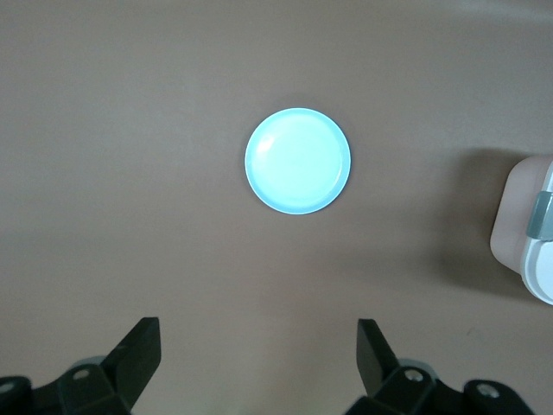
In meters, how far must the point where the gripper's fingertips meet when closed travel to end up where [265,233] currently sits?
0.467

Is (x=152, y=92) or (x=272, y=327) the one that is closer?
(x=152, y=92)

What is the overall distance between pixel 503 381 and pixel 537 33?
630mm

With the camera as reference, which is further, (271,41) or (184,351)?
(184,351)

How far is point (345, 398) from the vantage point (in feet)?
2.177

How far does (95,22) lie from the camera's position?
600mm

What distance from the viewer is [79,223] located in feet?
2.137

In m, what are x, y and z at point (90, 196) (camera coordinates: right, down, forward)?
(-0.365, -0.028, 0.643)

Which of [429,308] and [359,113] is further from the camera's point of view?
[429,308]

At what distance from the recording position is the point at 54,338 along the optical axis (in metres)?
0.687

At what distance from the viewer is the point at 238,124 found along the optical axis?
0.607 meters

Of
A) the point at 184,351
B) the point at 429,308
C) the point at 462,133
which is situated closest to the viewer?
the point at 462,133

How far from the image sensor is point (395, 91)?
0.582 m

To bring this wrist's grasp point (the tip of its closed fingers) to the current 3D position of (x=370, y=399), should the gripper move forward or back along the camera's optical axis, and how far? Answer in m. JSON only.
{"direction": "back", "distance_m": 0.077}

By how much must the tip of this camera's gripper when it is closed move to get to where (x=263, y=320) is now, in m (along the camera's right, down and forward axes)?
(-0.021, 0.151, 0.489)

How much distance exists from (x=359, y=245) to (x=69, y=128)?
587 mm

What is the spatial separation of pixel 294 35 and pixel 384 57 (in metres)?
0.162

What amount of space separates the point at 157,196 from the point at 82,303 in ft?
0.905

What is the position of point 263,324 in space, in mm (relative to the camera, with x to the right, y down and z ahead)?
(-30, 222, 654)

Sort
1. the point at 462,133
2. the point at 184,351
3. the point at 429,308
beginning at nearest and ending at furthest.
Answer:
the point at 462,133, the point at 429,308, the point at 184,351

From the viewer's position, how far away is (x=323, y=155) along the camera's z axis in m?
0.597

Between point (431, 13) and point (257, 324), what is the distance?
0.640m

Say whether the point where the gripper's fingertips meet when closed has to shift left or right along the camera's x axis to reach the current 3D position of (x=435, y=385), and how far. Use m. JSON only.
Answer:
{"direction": "right", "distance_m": 0.058}

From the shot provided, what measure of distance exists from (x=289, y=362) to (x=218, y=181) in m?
0.381

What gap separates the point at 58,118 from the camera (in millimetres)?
627

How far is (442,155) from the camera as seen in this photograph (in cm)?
59.1

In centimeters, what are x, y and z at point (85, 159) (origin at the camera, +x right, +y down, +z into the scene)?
(-36.8, -9.9, 63.4)
